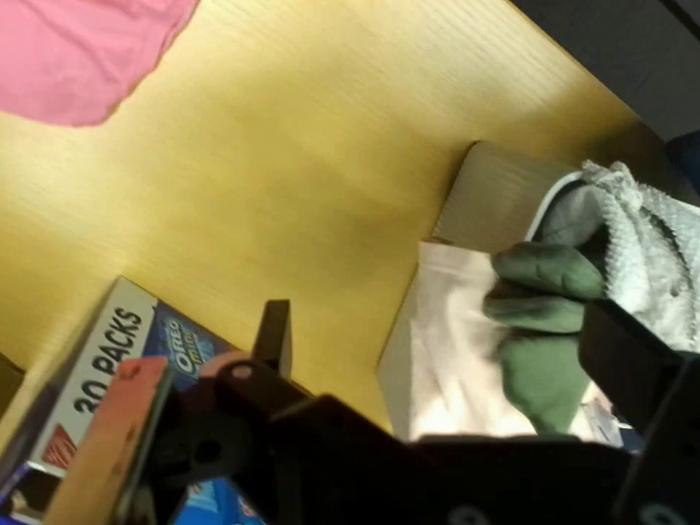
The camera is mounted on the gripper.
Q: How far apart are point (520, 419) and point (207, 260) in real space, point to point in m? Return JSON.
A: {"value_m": 0.299}
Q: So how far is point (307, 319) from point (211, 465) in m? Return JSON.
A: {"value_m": 0.427}
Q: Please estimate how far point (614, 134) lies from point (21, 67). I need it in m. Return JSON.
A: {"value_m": 0.508}
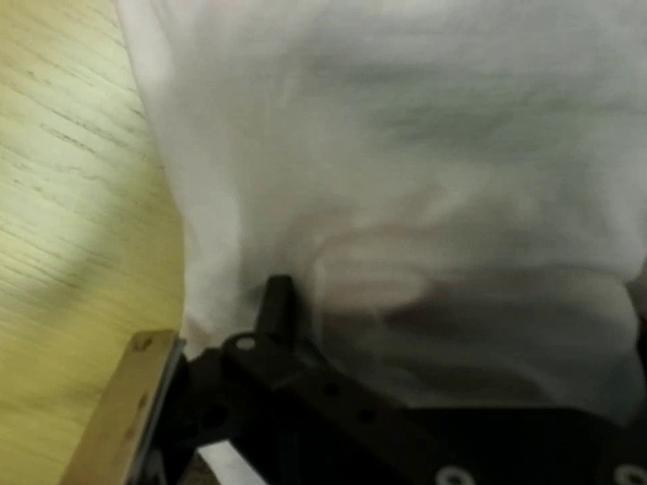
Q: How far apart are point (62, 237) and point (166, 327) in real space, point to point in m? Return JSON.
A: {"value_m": 0.047}
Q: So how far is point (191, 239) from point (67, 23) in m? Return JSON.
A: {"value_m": 0.075}
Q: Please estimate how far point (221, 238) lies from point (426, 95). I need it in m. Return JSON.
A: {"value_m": 0.080}
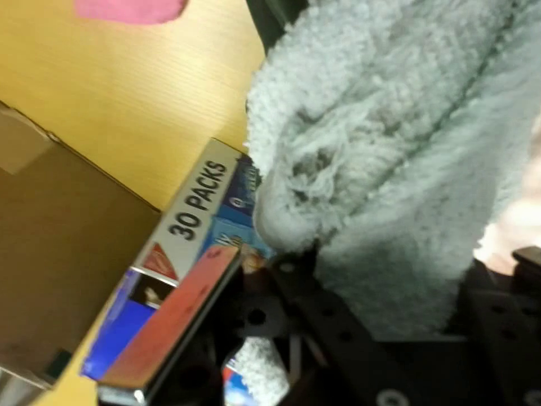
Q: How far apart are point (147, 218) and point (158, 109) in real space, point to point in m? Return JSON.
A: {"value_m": 0.144}
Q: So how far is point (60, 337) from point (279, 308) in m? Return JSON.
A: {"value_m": 0.340}
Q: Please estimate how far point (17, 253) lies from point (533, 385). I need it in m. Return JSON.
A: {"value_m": 0.436}
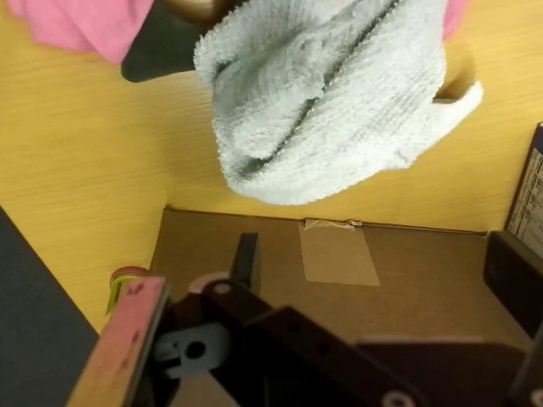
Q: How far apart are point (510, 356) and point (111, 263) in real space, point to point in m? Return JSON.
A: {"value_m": 0.429}
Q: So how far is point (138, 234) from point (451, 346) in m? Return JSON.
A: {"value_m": 0.382}
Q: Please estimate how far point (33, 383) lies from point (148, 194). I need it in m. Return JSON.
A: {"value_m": 1.838}
